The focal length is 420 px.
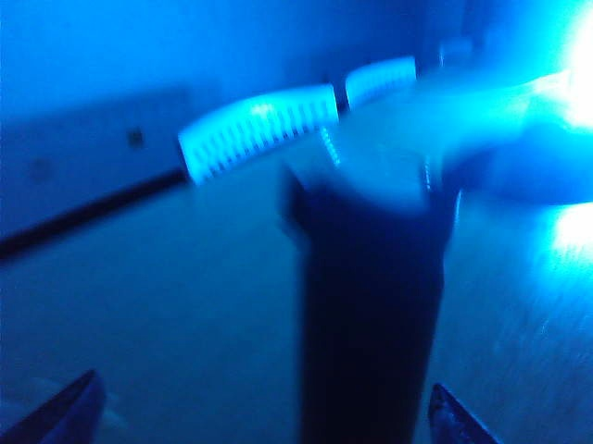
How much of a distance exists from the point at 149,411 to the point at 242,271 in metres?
0.193

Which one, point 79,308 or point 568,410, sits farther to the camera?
point 79,308

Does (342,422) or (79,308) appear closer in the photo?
(342,422)

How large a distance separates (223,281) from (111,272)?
138 millimetres

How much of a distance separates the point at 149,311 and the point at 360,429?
24.5cm

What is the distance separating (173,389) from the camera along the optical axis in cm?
34.6

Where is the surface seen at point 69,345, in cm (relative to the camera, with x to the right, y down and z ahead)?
(-21.7, 11.7, 39.6)

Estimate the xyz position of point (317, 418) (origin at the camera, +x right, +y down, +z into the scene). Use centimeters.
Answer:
(1.2, 14.8, 31.6)

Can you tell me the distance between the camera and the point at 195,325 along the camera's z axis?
16.31 inches

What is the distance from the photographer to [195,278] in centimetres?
48.3

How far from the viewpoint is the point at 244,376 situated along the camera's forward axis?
355 millimetres

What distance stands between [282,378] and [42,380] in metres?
0.204

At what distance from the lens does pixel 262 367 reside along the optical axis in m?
0.364

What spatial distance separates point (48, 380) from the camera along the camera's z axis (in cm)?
35.8

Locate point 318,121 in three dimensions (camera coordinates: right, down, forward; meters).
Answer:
(0.040, -0.240, 1.020)

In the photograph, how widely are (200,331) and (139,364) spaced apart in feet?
0.197

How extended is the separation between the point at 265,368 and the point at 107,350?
149 millimetres

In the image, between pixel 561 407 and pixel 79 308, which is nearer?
pixel 561 407

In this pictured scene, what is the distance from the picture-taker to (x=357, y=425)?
1.015 ft

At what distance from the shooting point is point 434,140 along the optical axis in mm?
869

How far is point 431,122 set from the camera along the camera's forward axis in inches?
38.58
